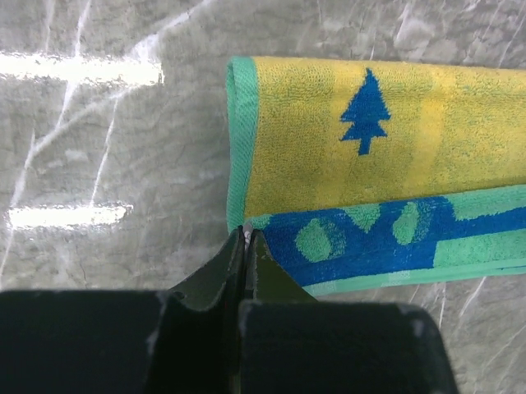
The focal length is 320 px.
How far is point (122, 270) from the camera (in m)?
0.163
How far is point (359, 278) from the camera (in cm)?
19.0
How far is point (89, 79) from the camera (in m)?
0.140
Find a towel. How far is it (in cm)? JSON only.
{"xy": [329, 135], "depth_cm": 15.7}
